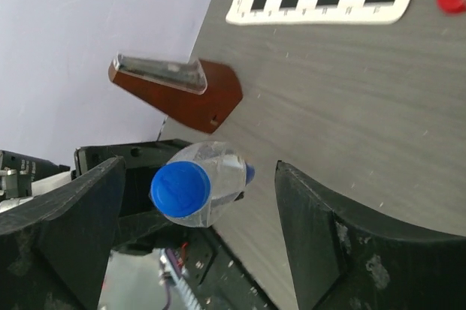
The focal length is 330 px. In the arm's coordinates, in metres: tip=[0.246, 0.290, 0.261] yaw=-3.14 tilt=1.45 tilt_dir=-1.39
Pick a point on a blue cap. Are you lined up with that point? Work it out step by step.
Blue cap: pixel (182, 186)
Going straight down, the gripper lands at: (430, 226)
Error right in the image ≈ -0.024 m
Error up in the image ≈ -0.002 m
Image right, in the arm's axes = (cos(yaw), sin(yaw)) = (cos(-3.14), sin(-3.14)) = (-1.000, -0.002)
Image up, in the arm's axes = (-sin(yaw), cos(yaw)) = (0.002, -1.000)
Move = error right × image right + error up × image up = -0.024 × (-1.000, -0.002) + (-0.002) × (0.002, -1.000) = (0.024, 0.002) m
New position = tip + move = (0.246, 0.290) + (0.024, 0.002) = (0.270, 0.292) m
Length of the move = √(0.024² + 0.002²) = 0.024 m
Lined up (within 0.02 m)? 0.024 ≥ 0.02, so no
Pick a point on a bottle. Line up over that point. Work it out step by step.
Bottle: pixel (201, 180)
Going straight down, the gripper lands at: (430, 226)
Error right in the image ≈ -0.018 m
Error up in the image ≈ 0.001 m
Image right, in the arm's axes = (cos(yaw), sin(yaw)) = (cos(-3.14), sin(-3.14)) = (-1.000, -0.002)
Image up, in the arm's axes = (-sin(yaw), cos(yaw)) = (0.002, -1.000)
Move = error right × image right + error up × image up = -0.018 × (-1.000, -0.002) + 0.001 × (0.002, -1.000) = (0.018, -0.001) m
New position = tip + move = (0.246, 0.290) + (0.018, -0.001) = (0.264, 0.289) m
Length of the move = √(0.018² + (-0.001)²) = 0.018 m
Lined up already (within 0.02 m)? 0.018 < 0.02, so yes
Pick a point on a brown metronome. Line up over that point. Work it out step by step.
Brown metronome: pixel (192, 90)
Going straight down, the gripper lands at: (430, 226)
Error right in the image ≈ -0.234 m
Error up in the image ≈ 0.228 m
Image right, in the arm's axes = (cos(yaw), sin(yaw)) = (cos(-3.14), sin(-3.14)) = (-1.000, -0.002)
Image up, in the arm's axes = (-sin(yaw), cos(yaw)) = (0.002, -1.000)
Move = error right × image right + error up × image up = -0.234 × (-1.000, -0.002) + 0.228 × (0.002, -1.000) = (0.234, -0.228) m
New position = tip + move = (0.246, 0.290) + (0.234, -0.228) = (0.480, 0.062) m
Length of the move = √(0.234² + (-0.228)²) = 0.327 m
Lined up already (within 0.02 m)? 0.327 ≥ 0.02, so no
